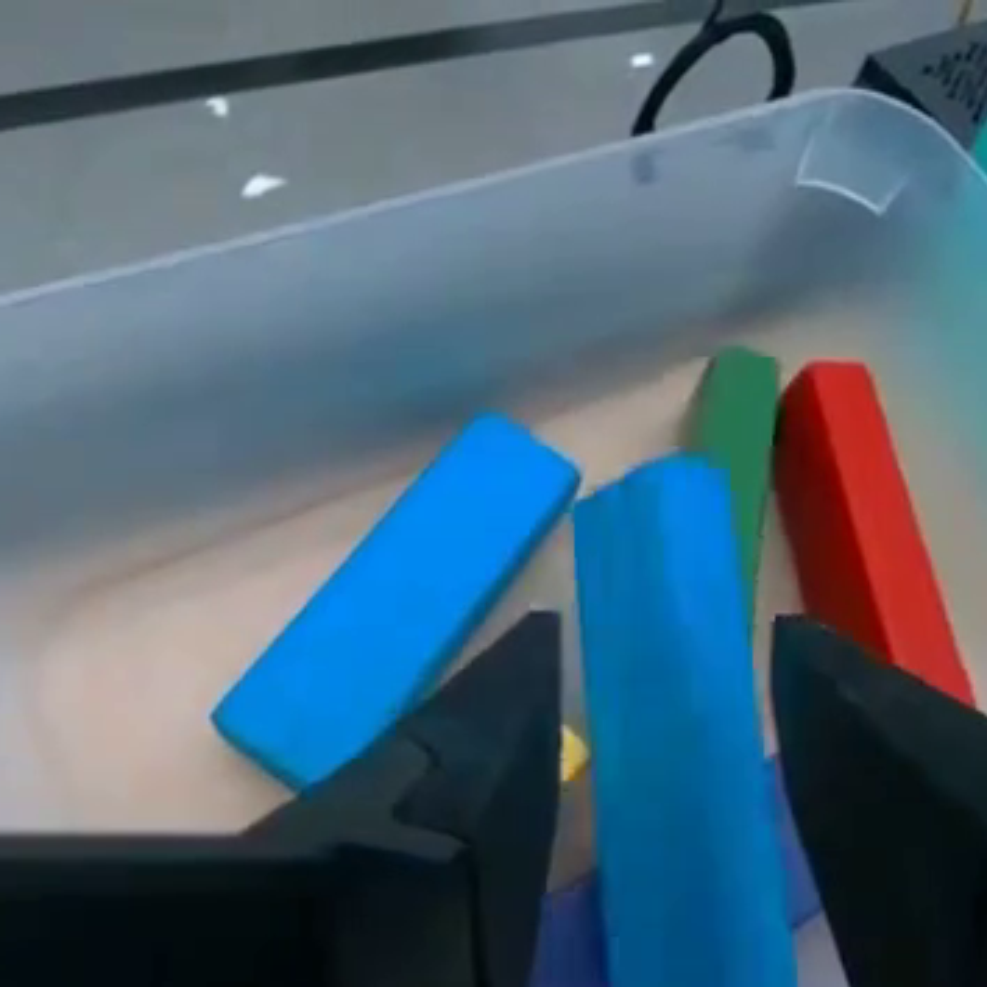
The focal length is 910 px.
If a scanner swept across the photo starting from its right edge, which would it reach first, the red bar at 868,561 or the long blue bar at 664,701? The red bar.
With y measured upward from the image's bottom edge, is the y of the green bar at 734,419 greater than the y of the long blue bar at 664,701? Yes.
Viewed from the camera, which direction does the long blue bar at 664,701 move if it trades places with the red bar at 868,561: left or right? Right.
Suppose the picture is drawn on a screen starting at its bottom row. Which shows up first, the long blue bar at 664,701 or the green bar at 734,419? The long blue bar.
